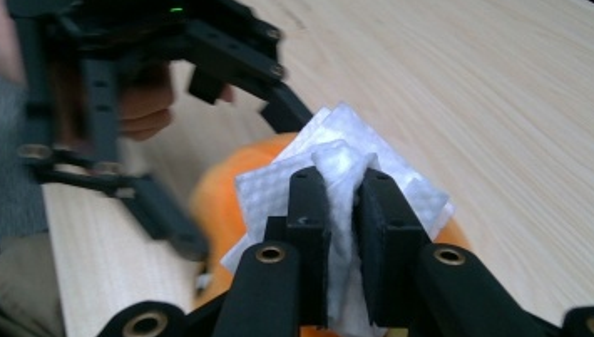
From where this photo was taken, how far away is point <464, 27>? Answer in centimeters. Digits only. 39.1
From where this photo was taken, how far away is point <489, 31>? Answer in centimeters. Digits only. 38.7
From where this photo was taken, how far away is the limp white wipe at <342, 173>? Answer in centimeters. Digits only. 9.5
From where this photo was taken, how far away is point <414, 302>? Answer in centimeters. Digits only. 7.2
From where this photo was taken, how far away is point <69, 133>? Answer in centimeters. Digits only. 14.6
